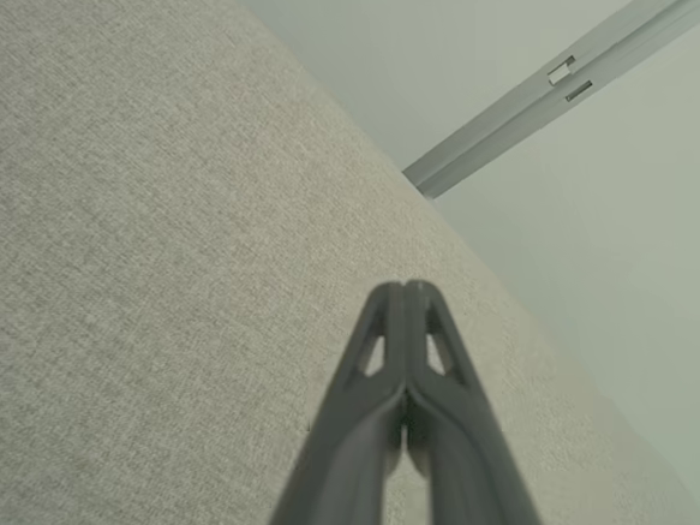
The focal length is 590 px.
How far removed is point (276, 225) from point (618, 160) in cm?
61.8

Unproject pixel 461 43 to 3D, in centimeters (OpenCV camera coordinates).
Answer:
(13.3, -26.1, 69.3)

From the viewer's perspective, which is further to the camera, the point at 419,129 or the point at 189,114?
the point at 419,129

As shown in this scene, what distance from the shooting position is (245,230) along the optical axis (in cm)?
27.2

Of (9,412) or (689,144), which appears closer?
(9,412)

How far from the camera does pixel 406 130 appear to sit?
30.23 inches

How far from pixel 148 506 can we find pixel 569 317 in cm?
84.4

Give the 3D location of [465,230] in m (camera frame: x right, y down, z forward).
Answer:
(0.170, -0.048, 0.855)

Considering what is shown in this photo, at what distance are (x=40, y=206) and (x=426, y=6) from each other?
22.87 inches

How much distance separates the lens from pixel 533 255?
862 millimetres

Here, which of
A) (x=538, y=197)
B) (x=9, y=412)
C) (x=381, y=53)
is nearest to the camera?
(x=9, y=412)

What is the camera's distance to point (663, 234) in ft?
2.638

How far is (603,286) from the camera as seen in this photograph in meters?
0.871

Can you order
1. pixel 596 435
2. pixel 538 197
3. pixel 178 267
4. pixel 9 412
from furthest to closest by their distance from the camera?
pixel 538 197 > pixel 596 435 > pixel 178 267 > pixel 9 412

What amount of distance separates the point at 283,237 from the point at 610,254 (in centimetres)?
68.6

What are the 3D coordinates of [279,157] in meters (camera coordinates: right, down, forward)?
(-0.038, -0.057, 0.323)

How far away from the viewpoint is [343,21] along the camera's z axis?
27.56 inches

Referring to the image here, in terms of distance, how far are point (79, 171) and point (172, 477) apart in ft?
0.377

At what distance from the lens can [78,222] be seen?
0.210 metres

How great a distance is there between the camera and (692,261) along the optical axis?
0.821 meters

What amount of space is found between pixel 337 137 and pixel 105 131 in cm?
18.8

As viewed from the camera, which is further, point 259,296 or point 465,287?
point 465,287

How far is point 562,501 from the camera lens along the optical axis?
363 mm
